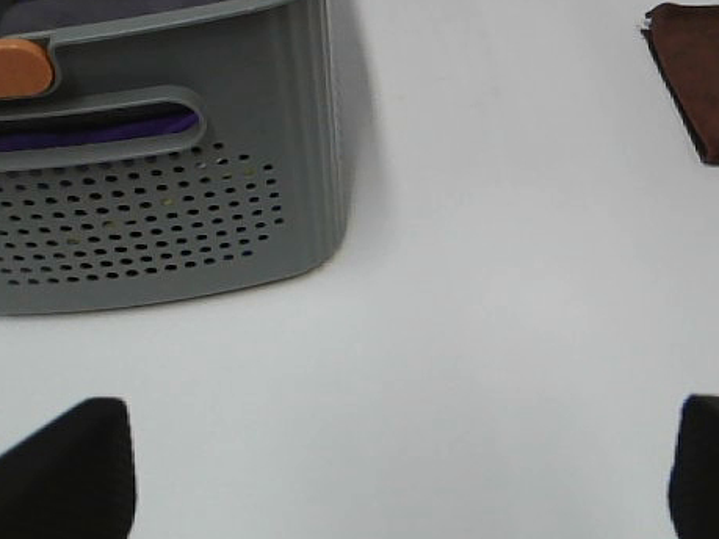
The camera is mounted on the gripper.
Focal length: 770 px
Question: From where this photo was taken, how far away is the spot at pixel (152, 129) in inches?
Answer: approximately 13.6 in

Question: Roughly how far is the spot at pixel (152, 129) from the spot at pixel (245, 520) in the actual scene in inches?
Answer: approximately 7.2 in

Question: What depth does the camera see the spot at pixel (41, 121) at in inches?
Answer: approximately 13.0 in

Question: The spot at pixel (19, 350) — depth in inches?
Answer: approximately 16.9 in

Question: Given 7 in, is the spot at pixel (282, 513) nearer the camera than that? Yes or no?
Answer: no

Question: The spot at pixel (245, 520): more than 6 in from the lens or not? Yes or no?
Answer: yes

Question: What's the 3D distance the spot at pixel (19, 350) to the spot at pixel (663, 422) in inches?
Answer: approximately 13.2 in

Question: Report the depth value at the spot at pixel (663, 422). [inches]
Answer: approximately 14.8 in

